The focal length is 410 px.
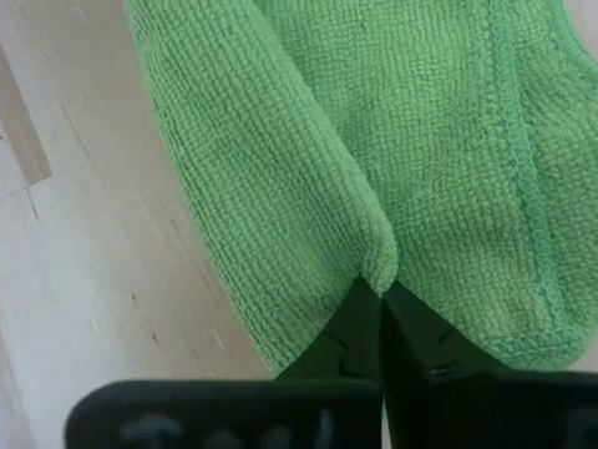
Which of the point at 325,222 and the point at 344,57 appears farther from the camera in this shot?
the point at 344,57

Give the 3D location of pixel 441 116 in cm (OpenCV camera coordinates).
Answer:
(4.5, -3.4, 12.4)

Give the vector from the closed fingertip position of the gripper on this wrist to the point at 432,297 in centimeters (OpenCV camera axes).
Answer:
(2.1, 0.3, 1.0)

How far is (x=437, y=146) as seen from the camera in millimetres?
123

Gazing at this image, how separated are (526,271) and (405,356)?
2.56 inches

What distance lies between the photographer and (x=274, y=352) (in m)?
0.11

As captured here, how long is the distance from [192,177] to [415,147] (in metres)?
0.07

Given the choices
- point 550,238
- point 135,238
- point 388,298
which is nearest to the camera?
point 388,298

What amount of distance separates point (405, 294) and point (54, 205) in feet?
0.40

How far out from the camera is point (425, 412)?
0.06 meters

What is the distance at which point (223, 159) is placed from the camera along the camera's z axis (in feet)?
0.38

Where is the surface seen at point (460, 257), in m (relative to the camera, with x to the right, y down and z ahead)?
(0.048, 0.010, 0.117)

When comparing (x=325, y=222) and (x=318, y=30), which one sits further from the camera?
(x=318, y=30)

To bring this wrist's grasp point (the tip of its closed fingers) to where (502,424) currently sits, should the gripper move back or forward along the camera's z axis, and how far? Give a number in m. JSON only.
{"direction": "back", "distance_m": 0.070}

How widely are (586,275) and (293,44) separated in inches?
4.49

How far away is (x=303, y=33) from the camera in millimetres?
131

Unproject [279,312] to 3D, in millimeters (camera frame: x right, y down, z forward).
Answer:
(-5, 24, 111)

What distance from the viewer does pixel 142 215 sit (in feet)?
0.46

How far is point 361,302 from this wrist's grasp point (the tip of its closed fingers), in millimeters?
20

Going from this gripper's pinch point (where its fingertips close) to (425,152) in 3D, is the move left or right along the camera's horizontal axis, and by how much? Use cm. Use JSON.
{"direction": "right", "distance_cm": 2.1}

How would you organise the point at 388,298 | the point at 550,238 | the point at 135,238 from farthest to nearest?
the point at 135,238 > the point at 550,238 > the point at 388,298

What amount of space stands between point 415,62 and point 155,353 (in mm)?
127

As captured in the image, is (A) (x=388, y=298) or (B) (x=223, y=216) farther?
(B) (x=223, y=216)

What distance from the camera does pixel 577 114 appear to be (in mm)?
114

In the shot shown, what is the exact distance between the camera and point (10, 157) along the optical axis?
0.14m

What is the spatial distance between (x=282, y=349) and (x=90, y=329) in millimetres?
69

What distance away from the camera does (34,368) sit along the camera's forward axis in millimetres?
137
